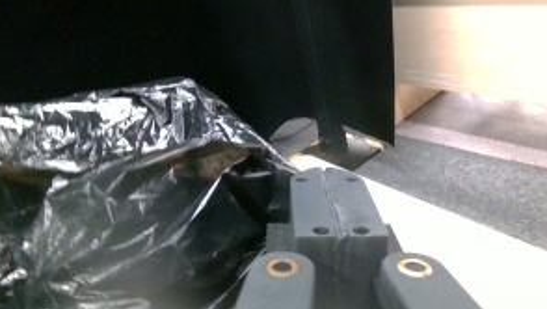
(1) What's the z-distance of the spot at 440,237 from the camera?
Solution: 46.0 cm
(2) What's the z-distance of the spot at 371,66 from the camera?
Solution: 146.3 cm
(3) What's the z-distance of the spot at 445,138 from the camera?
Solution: 179.4 cm
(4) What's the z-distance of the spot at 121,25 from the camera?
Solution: 130.1 cm
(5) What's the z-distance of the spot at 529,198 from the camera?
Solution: 135.2 cm
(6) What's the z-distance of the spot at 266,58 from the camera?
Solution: 169.8 cm
